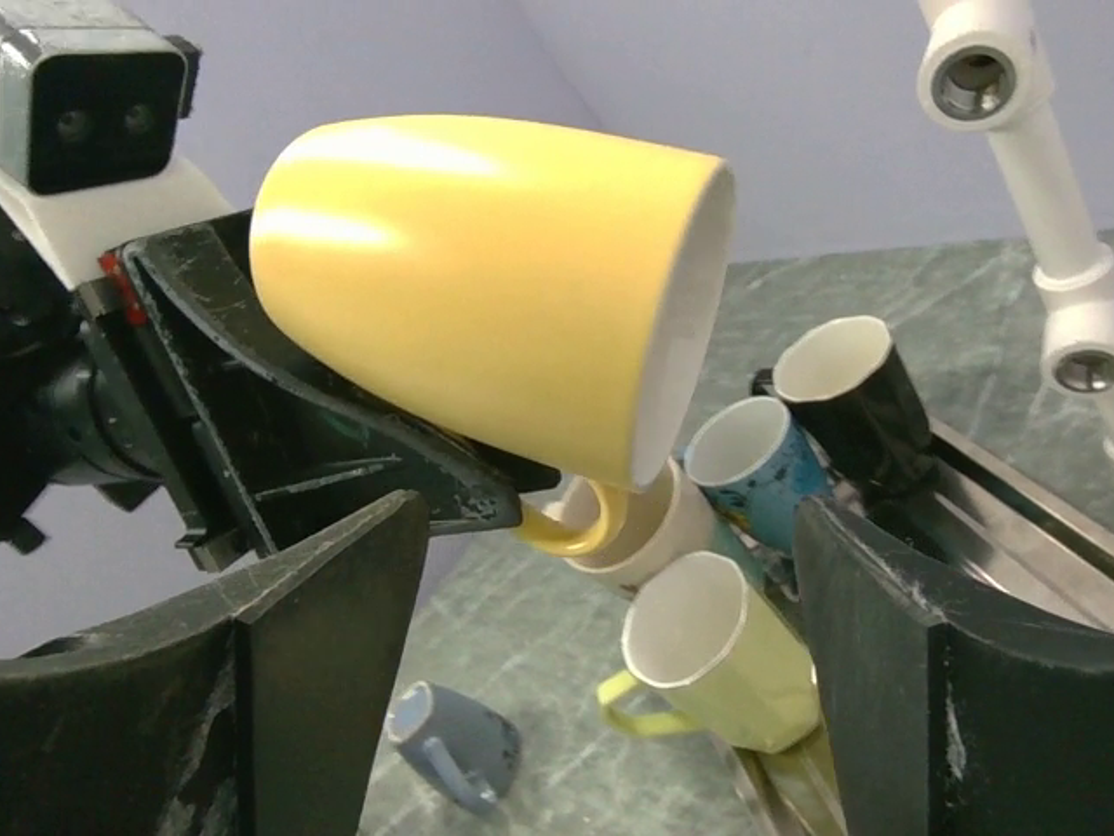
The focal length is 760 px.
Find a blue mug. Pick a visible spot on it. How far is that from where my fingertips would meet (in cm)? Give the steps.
Where the fingertips would meet: pixel (609, 509), depth ≈ 14.9 cm
Blue mug: pixel (730, 444), depth ≈ 53.9 cm
Forward = object depth - fingertip depth = 53.9 - 14.9 = 39.0 cm
Right of the fingertips ≈ 7.1 cm
Down from the fingertips ≈ 0.3 cm
Distance = sqrt(forward^2 + right^2 + down^2) = sqrt(39.0^2 + 7.1^2 + 0.3^2) = 39.6 cm
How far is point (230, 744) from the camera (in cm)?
7.9
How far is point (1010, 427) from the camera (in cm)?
52.6
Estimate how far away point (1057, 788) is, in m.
0.059
